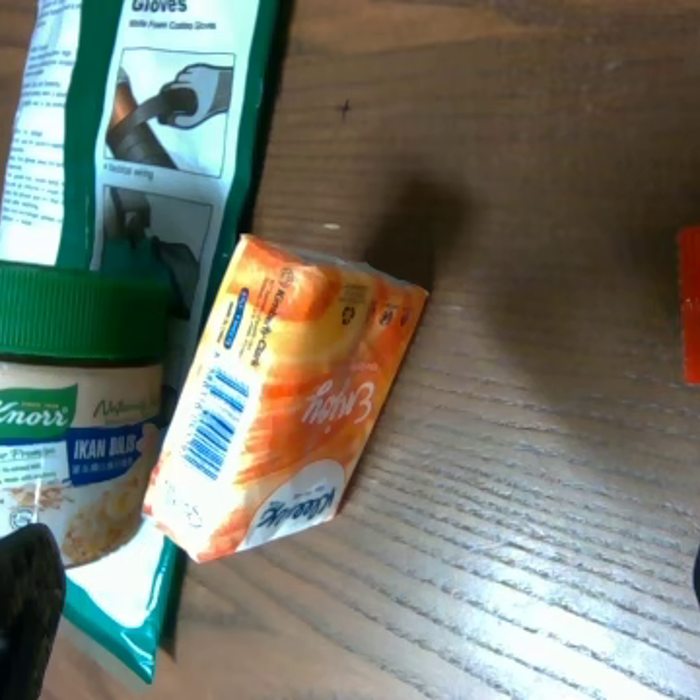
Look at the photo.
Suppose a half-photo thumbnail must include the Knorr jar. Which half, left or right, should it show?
left
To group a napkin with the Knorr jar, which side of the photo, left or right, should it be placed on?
left
